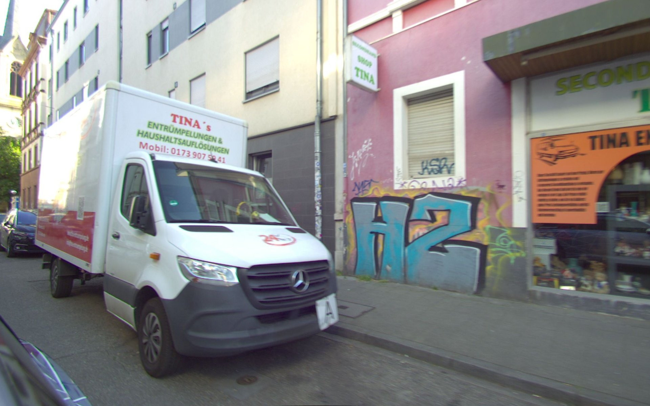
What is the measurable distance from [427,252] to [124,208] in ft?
15.1

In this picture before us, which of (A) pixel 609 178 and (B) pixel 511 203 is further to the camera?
(B) pixel 511 203

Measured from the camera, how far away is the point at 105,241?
4182 mm

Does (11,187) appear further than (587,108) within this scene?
Yes

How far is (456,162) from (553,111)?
4.93 feet

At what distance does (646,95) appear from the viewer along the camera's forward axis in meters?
4.08

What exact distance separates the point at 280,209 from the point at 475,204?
10.1 ft

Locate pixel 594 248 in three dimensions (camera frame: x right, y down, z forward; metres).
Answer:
(5.13, 0.85, 6.31)

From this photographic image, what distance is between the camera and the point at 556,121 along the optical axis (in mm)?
4653

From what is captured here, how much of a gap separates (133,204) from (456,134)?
502 cm

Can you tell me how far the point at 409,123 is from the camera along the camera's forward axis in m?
6.32

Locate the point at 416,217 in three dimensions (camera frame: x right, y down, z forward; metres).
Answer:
(1.71, 0.27, 5.95)

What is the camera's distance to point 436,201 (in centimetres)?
573

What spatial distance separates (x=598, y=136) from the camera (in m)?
4.39

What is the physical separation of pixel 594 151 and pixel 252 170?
453 cm

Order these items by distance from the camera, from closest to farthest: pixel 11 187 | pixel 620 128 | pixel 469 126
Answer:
pixel 620 128
pixel 469 126
pixel 11 187

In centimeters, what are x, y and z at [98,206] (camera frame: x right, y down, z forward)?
(-271, 6, 414)

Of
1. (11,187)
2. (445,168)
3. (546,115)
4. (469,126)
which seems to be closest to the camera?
(546,115)

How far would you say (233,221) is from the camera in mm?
3582

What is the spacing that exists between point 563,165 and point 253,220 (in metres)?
4.20

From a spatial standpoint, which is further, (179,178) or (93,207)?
(179,178)

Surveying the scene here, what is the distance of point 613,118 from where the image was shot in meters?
4.27

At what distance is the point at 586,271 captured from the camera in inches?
191
